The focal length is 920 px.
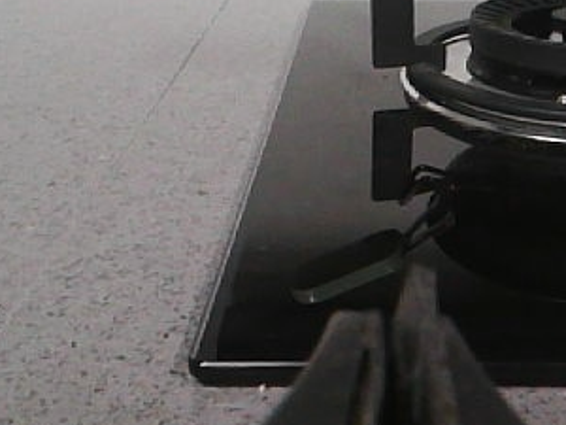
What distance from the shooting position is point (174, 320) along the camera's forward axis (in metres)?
0.285

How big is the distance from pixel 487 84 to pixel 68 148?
0.620ft

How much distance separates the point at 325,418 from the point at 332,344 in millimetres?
20

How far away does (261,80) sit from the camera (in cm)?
48.7

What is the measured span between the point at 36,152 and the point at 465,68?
19.9 centimetres

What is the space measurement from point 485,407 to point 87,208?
0.282 meters

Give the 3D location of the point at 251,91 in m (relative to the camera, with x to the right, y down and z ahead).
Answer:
(-0.016, -0.061, 0.472)

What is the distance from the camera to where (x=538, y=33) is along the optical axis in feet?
1.379

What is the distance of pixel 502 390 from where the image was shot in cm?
24.5

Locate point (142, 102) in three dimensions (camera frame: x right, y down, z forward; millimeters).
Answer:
(-68, -54, 465)

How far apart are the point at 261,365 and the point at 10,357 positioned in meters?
0.072

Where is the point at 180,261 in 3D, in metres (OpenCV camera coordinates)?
(-0.034, 0.016, 0.319)

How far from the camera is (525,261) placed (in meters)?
0.299

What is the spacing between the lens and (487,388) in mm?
97

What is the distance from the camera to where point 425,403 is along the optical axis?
9.6cm

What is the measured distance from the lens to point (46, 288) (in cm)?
30.8

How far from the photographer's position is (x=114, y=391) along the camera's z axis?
0.256m
